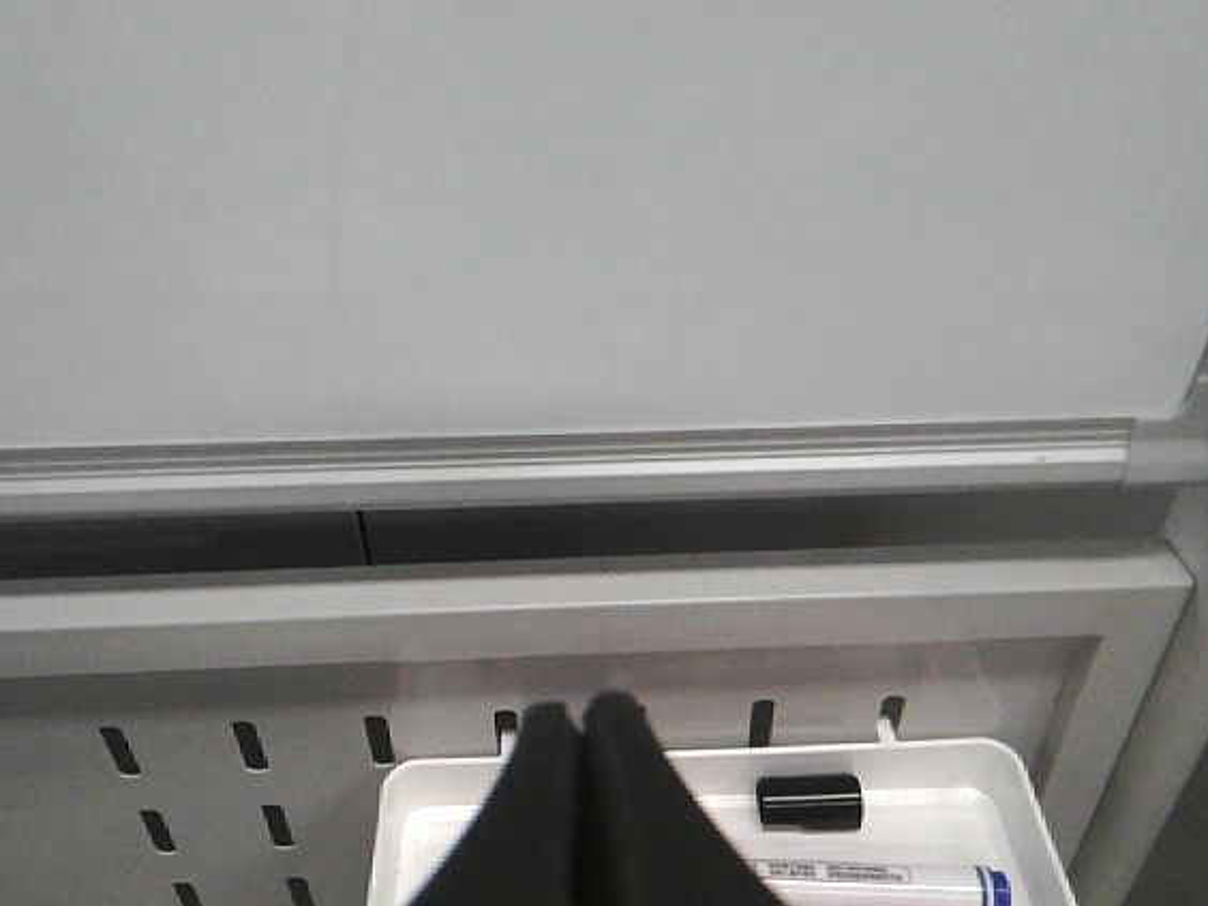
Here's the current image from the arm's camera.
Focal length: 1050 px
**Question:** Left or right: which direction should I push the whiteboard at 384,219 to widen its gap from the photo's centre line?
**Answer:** left

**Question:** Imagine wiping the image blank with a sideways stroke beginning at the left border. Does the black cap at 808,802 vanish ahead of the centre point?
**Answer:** no

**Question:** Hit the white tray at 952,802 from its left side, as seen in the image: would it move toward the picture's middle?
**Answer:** no

